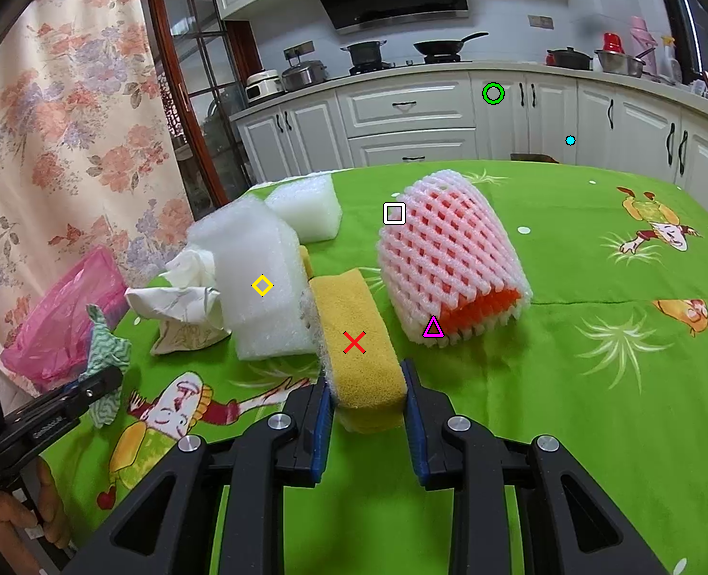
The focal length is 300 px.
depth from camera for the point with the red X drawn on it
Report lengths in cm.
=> 10.4 cm.
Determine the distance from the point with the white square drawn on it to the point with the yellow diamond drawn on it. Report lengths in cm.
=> 8.4 cm.
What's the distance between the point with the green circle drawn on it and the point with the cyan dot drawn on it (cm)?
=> 48.1 cm.
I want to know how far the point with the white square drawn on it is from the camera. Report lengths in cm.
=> 15.9 cm.
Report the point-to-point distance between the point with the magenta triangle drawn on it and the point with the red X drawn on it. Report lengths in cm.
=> 5.8 cm.
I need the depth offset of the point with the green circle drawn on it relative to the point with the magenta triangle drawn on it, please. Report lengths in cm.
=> 99.1 cm.
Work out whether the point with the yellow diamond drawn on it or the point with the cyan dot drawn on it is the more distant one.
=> The point with the cyan dot drawn on it.
